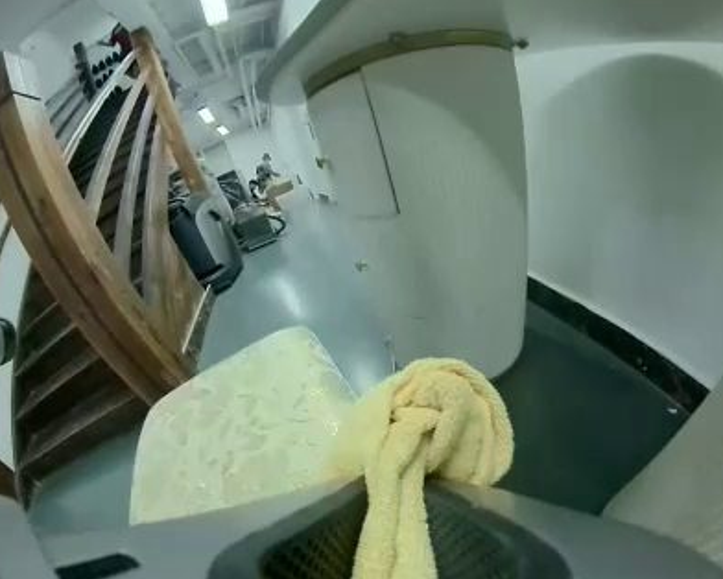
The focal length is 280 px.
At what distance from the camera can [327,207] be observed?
359.2cm

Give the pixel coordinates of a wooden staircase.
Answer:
(85, 246)

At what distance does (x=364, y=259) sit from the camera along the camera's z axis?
58.0 cm

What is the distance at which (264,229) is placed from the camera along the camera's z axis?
273.3cm

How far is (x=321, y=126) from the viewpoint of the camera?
45.9 centimetres

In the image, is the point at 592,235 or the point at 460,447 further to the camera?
the point at 592,235

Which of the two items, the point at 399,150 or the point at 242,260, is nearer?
the point at 399,150

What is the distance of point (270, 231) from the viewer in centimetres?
276.7

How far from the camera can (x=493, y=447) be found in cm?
8.2

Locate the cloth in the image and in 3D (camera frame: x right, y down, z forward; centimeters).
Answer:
[415,467], at (1.8, 6.2, 8.2)

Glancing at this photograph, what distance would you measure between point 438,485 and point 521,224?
0.53 meters

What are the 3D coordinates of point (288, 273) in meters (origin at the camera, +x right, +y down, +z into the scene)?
(-0.481, -0.109, 1.842)

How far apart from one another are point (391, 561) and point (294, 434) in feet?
0.46

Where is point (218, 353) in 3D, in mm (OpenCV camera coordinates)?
(-683, 280, 1232)

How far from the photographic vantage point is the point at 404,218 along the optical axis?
45.3cm

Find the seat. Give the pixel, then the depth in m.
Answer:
(240, 419), 0.224 m

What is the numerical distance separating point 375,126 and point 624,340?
75.5 centimetres

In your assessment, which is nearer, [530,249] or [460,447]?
[460,447]

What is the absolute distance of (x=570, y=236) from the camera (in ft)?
2.07

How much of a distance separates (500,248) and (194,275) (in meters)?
1.99
